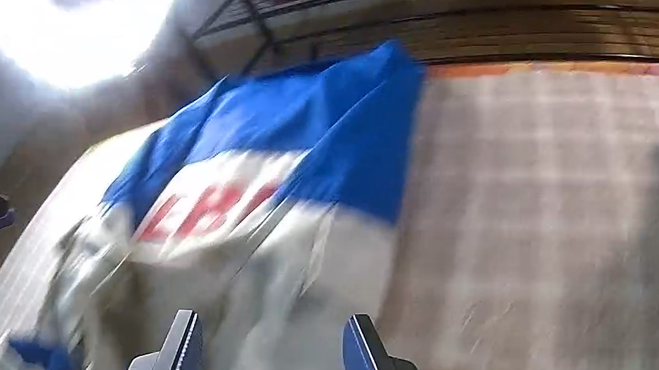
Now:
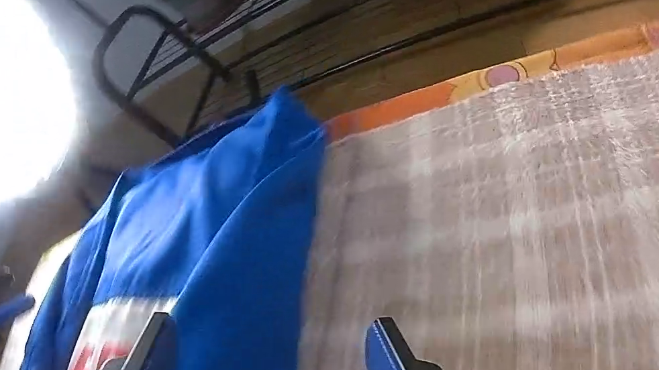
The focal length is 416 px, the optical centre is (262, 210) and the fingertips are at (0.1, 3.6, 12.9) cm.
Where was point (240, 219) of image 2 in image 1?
[357, 115]
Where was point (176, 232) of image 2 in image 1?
[293, 114]
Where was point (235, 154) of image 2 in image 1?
[349, 74]
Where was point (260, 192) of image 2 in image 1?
[375, 98]
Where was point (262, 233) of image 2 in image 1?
[375, 129]
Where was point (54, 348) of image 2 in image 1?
[138, 193]
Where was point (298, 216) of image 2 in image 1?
[402, 126]
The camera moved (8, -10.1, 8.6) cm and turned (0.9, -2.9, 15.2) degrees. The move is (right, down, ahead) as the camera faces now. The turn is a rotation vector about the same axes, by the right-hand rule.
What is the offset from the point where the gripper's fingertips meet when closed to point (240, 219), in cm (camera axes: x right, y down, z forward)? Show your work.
Same point in image 1: (357, 115)
Lens distortion: too large to triangulate
Depth by eye ~ 19.3 cm
Right of the camera = (x - centre x) * depth / focal length = (240 - 262) * 19.3 / 416 = -1.0 cm
Down from the camera = (y - centre y) * depth / focal length = (219 - 210) * 19.3 / 416 = 0.4 cm
Offset = (right, down, depth) - fingertips = (-1.0, 0.4, 19.3) - (0.1, 3.6, 12.9) = (-1.1, -3.2, 6.4) cm
Between the fingers? no
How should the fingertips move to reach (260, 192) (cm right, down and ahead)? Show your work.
Same point in image 1: (375, 98)
Lens distortion: too large to triangulate
Depth by eye ~ 20.2 cm
Right of the camera = (x - centre x) * depth / focal length = (260 - 262) * 20.2 / 416 = -0.1 cm
Down from the camera = (y - centre y) * depth / focal length = (192 - 210) * 20.2 / 416 = -0.9 cm
Offset = (right, down, depth) - fingertips = (-0.1, -0.9, 20.2) - (0.1, 3.6, 12.9) = (-0.2, -4.5, 7.3) cm
Between the fingers? no
